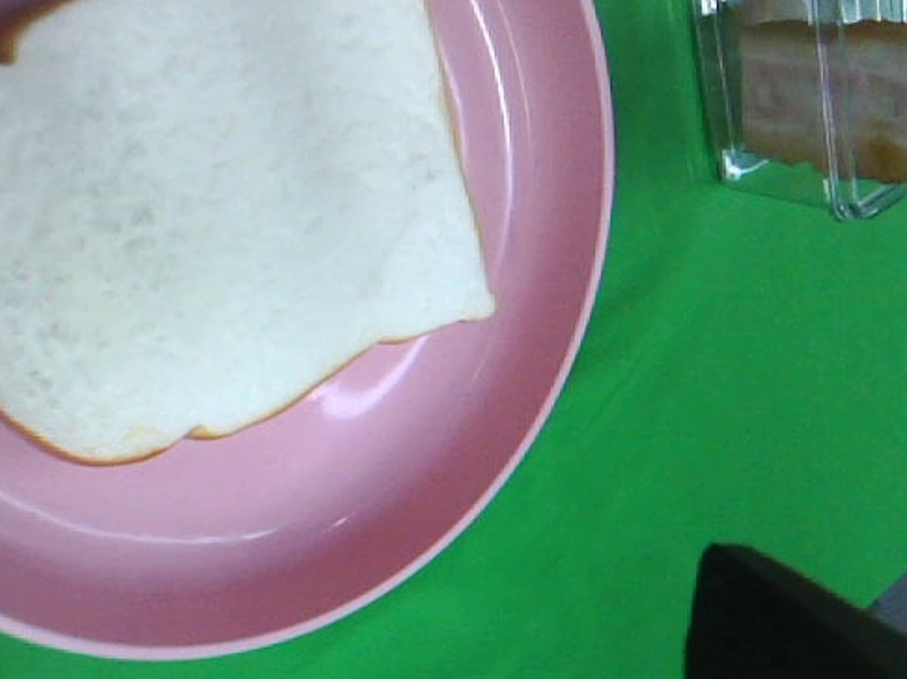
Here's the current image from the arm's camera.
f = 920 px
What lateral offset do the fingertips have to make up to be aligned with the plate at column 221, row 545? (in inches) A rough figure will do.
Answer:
left by 1 inch
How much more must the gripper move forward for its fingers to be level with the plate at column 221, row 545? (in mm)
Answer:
about 107 millimeters
